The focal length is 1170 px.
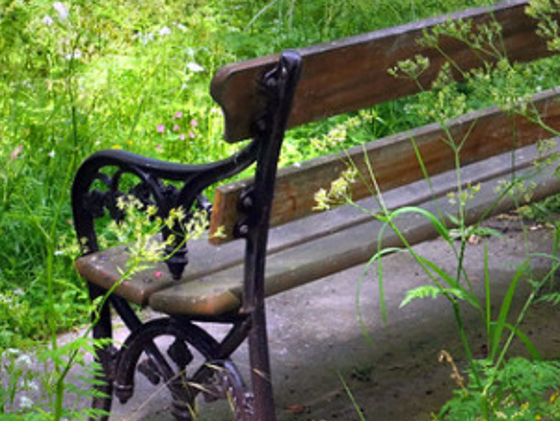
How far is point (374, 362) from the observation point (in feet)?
13.4

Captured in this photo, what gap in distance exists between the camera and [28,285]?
4665mm

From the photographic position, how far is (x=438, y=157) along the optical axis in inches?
147

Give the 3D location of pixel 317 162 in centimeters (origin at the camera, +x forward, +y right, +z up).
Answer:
(348, 11, 14)

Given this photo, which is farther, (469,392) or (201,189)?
(201,189)

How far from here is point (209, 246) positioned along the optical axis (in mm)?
3682

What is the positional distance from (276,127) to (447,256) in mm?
1777

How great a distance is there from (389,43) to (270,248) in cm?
72

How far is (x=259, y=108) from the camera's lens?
329 cm

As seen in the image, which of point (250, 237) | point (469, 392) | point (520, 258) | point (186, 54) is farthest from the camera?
point (186, 54)

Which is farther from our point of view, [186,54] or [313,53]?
[186,54]

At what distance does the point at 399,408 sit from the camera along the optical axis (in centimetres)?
376

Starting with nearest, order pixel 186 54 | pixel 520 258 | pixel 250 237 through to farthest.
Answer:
pixel 250 237, pixel 520 258, pixel 186 54

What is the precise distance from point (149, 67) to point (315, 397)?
235 centimetres

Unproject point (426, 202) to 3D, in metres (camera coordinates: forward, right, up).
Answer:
(3.71, 0.47, 0.03)

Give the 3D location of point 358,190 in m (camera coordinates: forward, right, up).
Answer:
(3.71, 0.25, 0.06)

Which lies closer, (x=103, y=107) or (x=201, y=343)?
(x=201, y=343)

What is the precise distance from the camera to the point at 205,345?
347 cm

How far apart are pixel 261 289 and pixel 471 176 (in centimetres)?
93

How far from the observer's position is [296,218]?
3514mm

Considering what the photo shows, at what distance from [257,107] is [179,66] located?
2.50 m

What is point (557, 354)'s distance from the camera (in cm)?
393

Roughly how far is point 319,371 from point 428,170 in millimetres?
837
